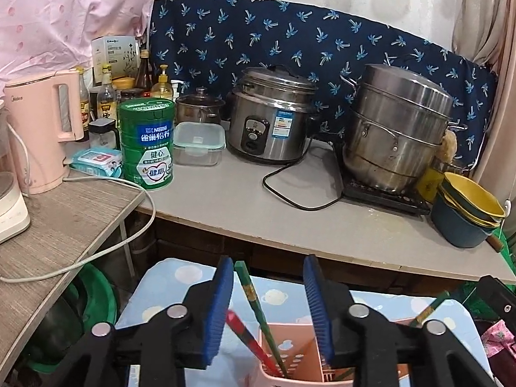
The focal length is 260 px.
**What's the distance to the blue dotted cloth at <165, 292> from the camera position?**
~0.389 m

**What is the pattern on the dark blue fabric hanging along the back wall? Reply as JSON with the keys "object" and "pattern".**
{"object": "dark blue fabric", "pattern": "small light-coloured leaf or flower shapes"}

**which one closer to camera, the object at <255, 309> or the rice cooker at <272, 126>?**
the object at <255, 309>

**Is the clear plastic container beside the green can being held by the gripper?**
No, the clear container is sitting on the counter and the gripper is not holding it.

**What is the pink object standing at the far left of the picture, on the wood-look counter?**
It is a pink electric kettle.

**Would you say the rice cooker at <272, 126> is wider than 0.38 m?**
nope

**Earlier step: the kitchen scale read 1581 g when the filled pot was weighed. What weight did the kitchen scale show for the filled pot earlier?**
The scale showed 1581 g for the filled pot.

